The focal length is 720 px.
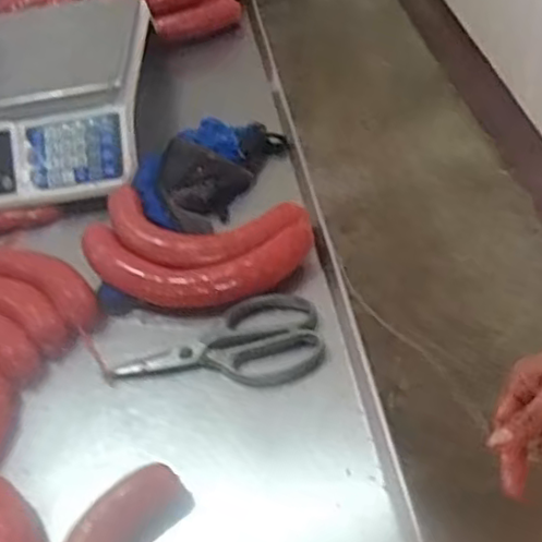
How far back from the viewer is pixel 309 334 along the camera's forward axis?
0.651m

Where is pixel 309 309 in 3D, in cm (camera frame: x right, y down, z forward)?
(3.6, 3.7, 68.0)

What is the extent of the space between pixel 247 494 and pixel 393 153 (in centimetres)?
160.1

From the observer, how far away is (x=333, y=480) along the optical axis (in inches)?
21.77

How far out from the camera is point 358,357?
62.8cm

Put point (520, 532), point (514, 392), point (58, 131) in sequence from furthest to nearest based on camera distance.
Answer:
point (520, 532) > point (58, 131) > point (514, 392)

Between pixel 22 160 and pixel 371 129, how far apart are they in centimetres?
140.5

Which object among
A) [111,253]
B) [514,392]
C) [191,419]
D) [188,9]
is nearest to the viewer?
[514,392]

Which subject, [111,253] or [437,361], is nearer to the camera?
[111,253]

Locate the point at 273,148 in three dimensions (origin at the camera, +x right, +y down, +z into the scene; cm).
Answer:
(0.3, -14.2, 84.9)

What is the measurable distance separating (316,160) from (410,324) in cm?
76.3

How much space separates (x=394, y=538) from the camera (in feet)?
1.693

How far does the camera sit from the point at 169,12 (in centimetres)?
103.7

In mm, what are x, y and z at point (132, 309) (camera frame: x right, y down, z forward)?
(-139, 39, 716)

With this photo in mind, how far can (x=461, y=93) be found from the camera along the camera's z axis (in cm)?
207.6

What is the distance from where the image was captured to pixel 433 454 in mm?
1366

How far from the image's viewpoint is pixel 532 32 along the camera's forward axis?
168.4 cm

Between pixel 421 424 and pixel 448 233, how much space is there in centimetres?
58.5

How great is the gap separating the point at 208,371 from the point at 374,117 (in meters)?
1.576

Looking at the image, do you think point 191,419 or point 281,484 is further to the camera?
point 191,419

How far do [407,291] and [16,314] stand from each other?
3.731 ft

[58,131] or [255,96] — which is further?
[255,96]

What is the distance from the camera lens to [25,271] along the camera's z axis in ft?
2.432
